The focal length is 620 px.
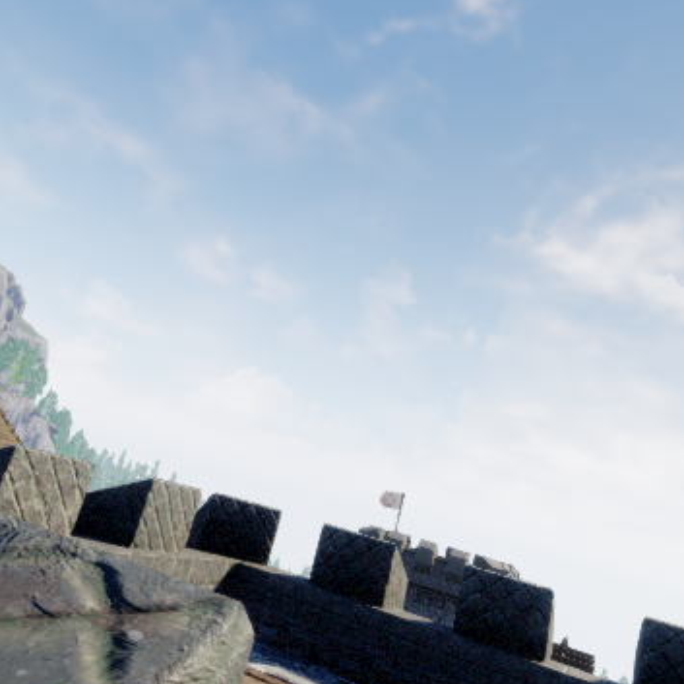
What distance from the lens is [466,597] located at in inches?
393

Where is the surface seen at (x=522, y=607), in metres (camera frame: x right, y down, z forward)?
(2.69, 3.93, 9.68)

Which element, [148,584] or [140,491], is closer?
[148,584]

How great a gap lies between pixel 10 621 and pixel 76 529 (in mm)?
9302

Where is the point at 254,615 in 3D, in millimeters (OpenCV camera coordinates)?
(-1465, 4518, 10784)

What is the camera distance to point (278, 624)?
34.8 ft

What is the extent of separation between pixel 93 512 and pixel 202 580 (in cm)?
213

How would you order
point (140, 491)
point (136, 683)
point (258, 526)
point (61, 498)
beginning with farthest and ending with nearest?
1. point (258, 526)
2. point (140, 491)
3. point (61, 498)
4. point (136, 683)

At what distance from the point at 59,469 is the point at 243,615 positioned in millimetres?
7282

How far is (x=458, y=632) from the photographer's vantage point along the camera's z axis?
987 cm

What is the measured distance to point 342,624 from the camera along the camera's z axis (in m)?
10.2

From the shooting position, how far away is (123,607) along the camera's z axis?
1.18 meters

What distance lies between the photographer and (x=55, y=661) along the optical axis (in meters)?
1.01

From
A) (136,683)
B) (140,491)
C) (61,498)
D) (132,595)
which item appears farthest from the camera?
(140,491)

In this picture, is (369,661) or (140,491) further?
(369,661)

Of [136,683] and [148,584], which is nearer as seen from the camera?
[136,683]

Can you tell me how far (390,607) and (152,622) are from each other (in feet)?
34.1

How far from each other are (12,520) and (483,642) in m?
9.62

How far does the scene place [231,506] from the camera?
456 inches

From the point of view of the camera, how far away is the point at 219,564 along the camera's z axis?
35.2 ft

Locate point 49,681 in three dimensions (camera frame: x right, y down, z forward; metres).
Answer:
(-0.44, 0.50, 0.97)

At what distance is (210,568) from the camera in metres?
10.5

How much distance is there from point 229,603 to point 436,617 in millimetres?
52066
